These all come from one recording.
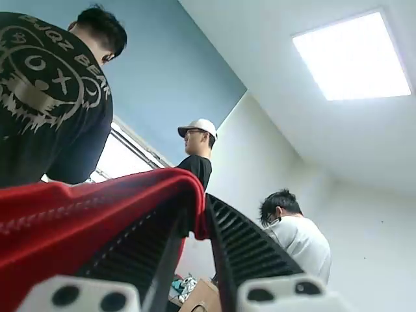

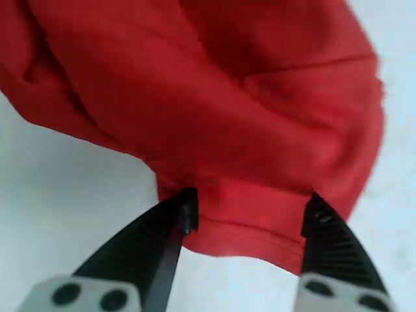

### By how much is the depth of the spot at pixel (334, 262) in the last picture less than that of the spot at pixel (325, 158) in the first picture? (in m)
3.29 meters.

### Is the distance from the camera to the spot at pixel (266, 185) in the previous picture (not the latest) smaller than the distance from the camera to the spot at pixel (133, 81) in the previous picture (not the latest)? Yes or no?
No.

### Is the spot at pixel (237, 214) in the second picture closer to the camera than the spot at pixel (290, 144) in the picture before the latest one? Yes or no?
Yes.

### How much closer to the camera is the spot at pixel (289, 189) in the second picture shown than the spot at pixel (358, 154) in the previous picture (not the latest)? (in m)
2.81 meters.

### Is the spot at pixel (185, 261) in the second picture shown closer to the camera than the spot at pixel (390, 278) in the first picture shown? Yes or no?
Yes.

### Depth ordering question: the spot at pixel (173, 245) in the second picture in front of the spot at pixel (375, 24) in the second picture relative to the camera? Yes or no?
Yes.

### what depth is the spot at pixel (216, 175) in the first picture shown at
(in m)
3.28 meters.

